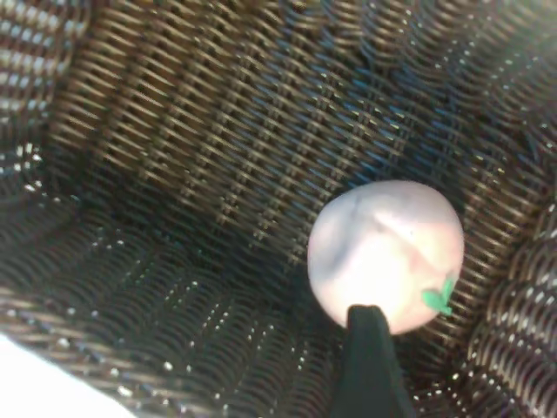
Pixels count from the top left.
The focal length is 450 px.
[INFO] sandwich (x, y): Sandwich not found
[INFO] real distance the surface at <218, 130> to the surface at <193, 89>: 2.8 cm
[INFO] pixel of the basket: <175, 131>
